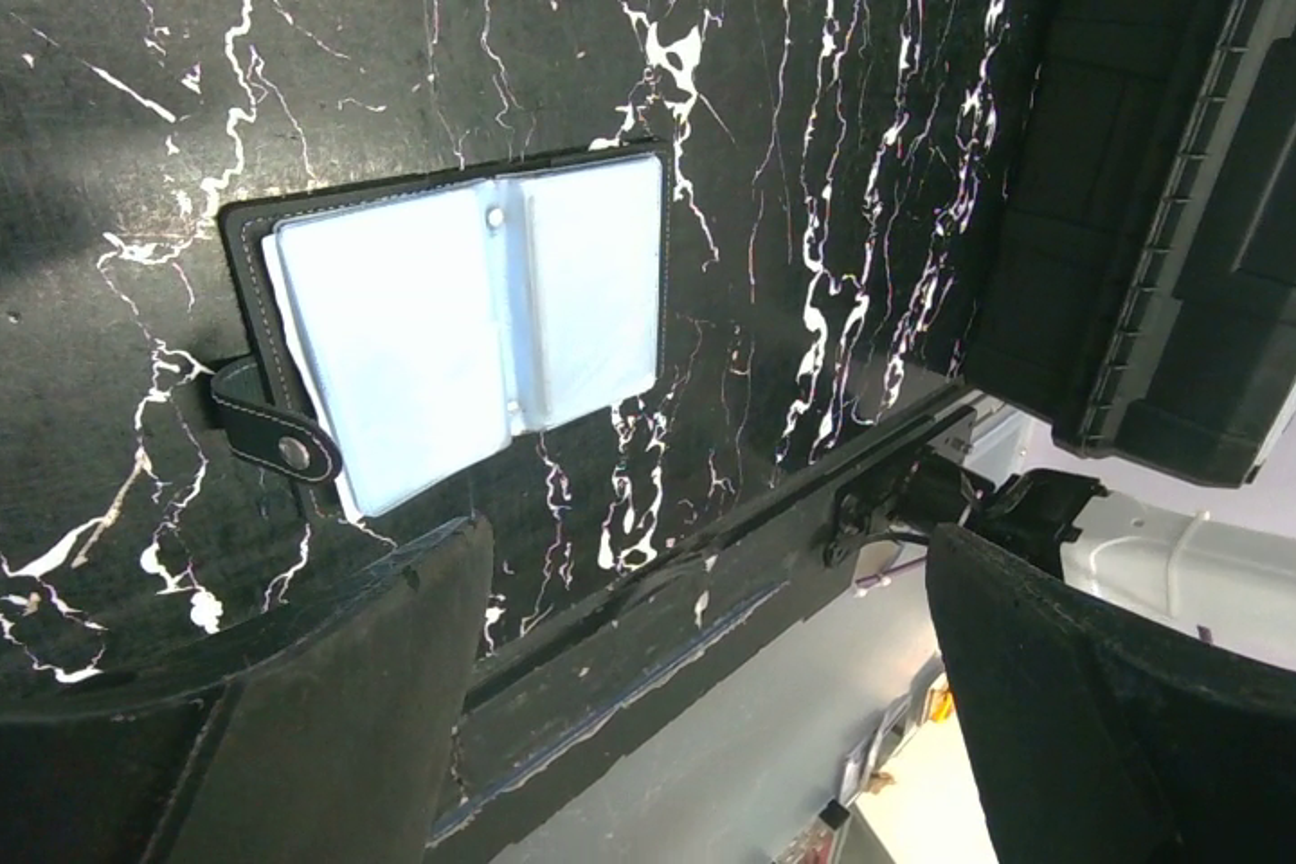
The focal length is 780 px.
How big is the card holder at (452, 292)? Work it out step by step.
Real span ≈ 15.8 cm
Opposite edges: (219, 373), (662, 307)
Span in pixels = √((662 - 219)² + (373 - 307)²) = 448 px
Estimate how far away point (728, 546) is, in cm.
47.0
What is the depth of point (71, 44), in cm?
16.4
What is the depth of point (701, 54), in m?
0.293
